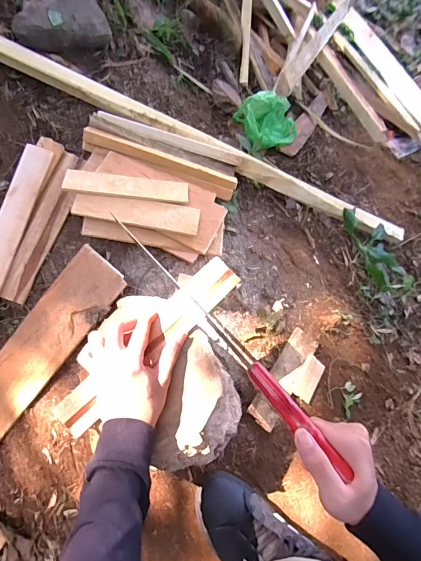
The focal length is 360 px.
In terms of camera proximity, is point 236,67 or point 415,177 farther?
point 415,177

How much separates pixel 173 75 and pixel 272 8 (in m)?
0.392

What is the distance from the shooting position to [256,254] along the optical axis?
710 mm

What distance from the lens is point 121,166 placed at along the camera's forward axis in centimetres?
66.2

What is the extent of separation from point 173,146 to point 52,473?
24.83 inches

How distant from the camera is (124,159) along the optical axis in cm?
66.9

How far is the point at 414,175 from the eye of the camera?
109.4cm

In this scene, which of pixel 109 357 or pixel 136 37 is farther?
pixel 136 37

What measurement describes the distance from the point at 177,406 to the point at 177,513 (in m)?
0.235

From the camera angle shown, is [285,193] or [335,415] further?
[285,193]

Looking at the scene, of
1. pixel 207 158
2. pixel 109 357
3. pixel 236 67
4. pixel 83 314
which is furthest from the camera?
pixel 236 67

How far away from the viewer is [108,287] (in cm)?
59.3

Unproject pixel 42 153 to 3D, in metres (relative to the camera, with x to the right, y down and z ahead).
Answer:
(-0.304, -0.230, 0.651)

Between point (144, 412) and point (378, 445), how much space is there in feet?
1.657

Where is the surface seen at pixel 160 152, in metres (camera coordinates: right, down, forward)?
(-0.096, -0.245, 0.690)

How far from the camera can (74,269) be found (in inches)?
24.09

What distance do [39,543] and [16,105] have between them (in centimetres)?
79.5

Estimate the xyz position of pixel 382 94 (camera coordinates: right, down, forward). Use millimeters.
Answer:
(601, -651, 1259)

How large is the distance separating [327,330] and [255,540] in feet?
1.172

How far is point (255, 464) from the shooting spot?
591 mm

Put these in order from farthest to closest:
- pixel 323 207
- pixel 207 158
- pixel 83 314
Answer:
pixel 323 207 → pixel 207 158 → pixel 83 314

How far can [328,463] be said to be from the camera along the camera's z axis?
33.2cm

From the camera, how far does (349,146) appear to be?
102.7 centimetres
